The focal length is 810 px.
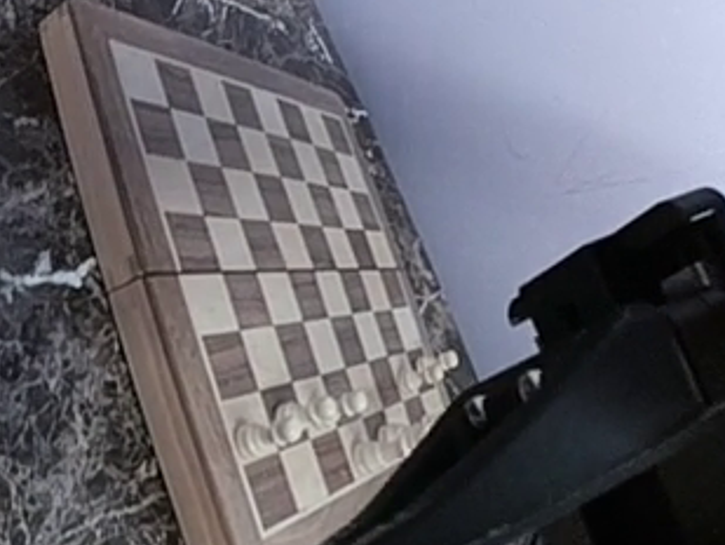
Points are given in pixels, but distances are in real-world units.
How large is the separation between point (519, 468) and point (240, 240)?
11.95 inches

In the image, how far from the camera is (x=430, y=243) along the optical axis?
0.805 m

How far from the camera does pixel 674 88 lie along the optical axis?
69.9 cm

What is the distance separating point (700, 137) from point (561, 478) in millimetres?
666

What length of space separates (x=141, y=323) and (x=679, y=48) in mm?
577

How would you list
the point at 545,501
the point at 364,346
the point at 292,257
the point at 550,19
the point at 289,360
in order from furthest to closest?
1. the point at 550,19
2. the point at 364,346
3. the point at 292,257
4. the point at 289,360
5. the point at 545,501

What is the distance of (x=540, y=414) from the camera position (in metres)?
0.116

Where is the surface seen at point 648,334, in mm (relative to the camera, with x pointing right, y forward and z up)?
(44, 119, -9)

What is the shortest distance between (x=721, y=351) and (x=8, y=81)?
31.1 cm

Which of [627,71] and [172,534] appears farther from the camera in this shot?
[627,71]

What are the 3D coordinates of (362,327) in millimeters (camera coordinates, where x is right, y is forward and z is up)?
(0, 492, -34)

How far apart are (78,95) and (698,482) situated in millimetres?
310

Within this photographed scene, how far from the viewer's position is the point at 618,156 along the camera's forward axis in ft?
2.386

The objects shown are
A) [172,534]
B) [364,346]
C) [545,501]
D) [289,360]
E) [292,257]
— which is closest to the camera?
[545,501]

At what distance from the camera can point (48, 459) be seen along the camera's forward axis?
0.276m

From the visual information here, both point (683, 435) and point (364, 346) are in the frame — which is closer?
point (683, 435)

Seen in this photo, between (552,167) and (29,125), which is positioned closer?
(29,125)

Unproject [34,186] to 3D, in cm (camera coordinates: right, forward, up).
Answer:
(-13.9, 32.1, 3.7)

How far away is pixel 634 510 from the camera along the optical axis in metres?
0.151

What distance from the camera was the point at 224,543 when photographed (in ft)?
1.032

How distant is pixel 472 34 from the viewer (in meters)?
0.758

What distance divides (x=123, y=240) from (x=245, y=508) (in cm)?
12.5

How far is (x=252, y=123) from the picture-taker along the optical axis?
46.5 centimetres
